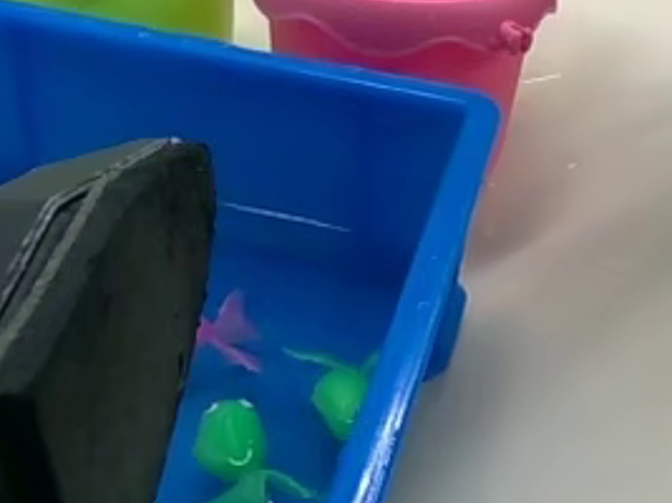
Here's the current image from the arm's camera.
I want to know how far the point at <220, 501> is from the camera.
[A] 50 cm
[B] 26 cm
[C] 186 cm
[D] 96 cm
[B] 26 cm
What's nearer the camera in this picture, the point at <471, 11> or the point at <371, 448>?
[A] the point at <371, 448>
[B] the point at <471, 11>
[A] the point at <371, 448>
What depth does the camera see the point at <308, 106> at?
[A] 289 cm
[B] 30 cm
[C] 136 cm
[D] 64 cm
[B] 30 cm
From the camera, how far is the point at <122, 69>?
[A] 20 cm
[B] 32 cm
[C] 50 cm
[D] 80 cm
[B] 32 cm
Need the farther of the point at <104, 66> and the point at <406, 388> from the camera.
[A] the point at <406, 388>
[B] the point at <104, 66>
[B] the point at <104, 66>
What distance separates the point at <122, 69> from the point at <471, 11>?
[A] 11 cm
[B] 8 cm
[A] 11 cm
